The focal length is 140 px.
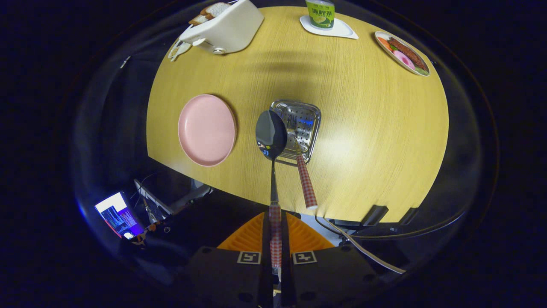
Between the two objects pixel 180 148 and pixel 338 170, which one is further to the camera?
pixel 180 148

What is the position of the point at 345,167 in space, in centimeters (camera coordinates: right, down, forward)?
(14.7, 1.8, 28.0)

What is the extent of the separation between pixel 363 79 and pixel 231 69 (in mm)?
318

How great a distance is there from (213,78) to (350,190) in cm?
48.5

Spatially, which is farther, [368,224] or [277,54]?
[368,224]

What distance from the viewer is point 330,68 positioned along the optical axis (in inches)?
8.77

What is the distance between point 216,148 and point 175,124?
20.9 centimetres

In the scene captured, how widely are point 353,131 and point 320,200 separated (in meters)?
0.20

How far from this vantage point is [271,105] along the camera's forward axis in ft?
0.86

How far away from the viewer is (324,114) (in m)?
0.26

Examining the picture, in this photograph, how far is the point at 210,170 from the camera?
377mm

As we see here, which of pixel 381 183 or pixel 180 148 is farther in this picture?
pixel 180 148

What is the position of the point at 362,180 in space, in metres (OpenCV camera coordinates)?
(0.195, 0.056, 0.278)

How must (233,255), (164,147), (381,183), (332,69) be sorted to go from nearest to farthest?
(233,255)
(332,69)
(381,183)
(164,147)

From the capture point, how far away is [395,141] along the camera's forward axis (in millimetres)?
230

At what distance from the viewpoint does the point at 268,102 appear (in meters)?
0.28

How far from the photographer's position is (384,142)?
23.9cm

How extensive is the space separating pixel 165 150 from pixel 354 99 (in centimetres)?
63.7

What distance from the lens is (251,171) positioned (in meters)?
0.34

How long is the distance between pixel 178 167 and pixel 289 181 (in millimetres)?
401

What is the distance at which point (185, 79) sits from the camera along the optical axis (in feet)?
1.01

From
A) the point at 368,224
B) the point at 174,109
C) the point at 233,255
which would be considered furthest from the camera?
the point at 174,109

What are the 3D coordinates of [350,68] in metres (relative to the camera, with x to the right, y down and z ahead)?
(0.160, -0.229, 0.209)
